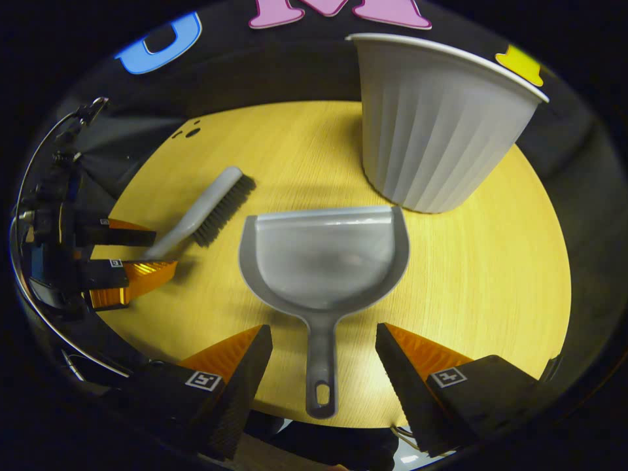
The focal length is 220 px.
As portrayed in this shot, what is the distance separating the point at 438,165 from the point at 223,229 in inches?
11.49

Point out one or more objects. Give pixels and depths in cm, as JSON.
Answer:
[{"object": "desktop", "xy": [487, 274], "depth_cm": 20.7}, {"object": "grey dustpan", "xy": [324, 255], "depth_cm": 24.2}, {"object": "white ribbed garbage bin", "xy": [435, 124], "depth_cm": 12.9}]

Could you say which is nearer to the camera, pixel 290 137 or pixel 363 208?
pixel 363 208

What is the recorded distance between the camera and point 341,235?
246 millimetres

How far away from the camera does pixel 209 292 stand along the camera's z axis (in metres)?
0.245

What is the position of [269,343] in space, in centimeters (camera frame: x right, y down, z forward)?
(-3.5, 9.5, 14.1)

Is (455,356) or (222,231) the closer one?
(455,356)

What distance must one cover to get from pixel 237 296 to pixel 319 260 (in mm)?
114

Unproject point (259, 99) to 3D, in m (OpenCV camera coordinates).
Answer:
(-0.165, -0.463, 0.485)

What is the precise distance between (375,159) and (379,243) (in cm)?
11.7

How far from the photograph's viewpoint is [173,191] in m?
0.357

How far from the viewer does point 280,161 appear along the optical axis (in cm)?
35.0

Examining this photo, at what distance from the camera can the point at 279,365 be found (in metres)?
0.191

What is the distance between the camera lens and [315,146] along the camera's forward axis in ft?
1.187

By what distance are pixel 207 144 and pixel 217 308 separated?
434 mm

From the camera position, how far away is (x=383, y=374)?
0.172 m

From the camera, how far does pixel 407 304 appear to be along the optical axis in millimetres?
209

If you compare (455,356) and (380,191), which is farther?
(380,191)
